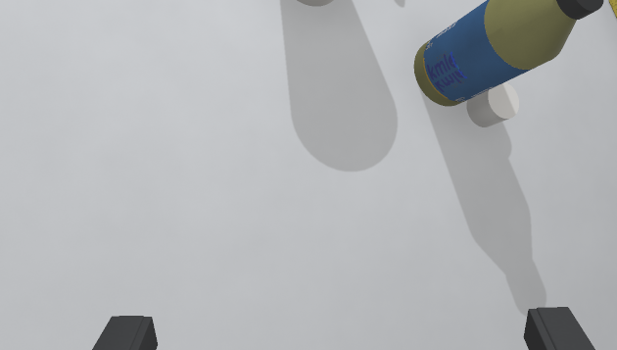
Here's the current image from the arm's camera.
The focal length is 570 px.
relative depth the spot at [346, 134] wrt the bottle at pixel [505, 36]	7 cm
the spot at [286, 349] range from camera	41 cm
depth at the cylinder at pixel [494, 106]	48 cm
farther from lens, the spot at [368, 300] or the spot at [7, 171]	the spot at [368, 300]
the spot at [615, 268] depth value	54 cm
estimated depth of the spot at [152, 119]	40 cm
